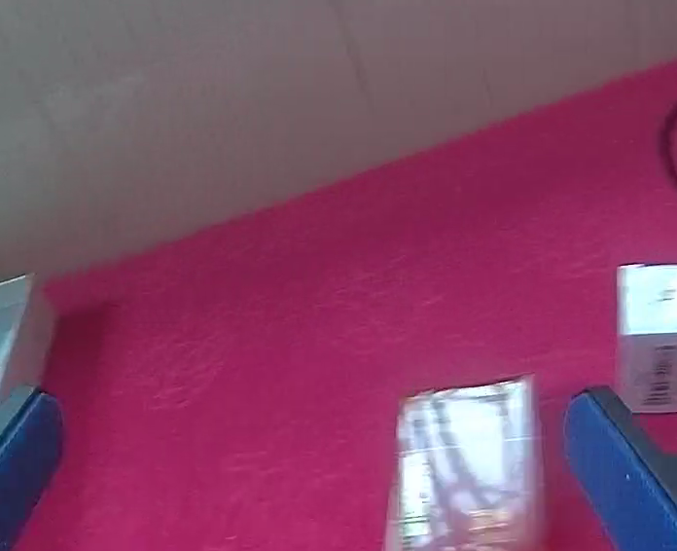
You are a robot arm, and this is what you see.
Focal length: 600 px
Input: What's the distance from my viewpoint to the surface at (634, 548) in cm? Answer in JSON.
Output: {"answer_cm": 8.0}
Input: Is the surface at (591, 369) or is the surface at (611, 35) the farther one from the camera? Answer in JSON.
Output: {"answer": "surface at (611, 35)"}
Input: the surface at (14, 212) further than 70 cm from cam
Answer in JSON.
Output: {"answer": false}
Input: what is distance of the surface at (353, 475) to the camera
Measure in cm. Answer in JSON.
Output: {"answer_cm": 23.6}
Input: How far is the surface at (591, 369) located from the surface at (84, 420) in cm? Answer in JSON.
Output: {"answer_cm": 25.8}
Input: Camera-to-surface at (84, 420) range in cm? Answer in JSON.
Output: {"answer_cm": 30.5}
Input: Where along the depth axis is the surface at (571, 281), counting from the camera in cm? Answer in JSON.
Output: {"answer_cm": 27.0}
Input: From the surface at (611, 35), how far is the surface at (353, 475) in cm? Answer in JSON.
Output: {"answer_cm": 32.6}
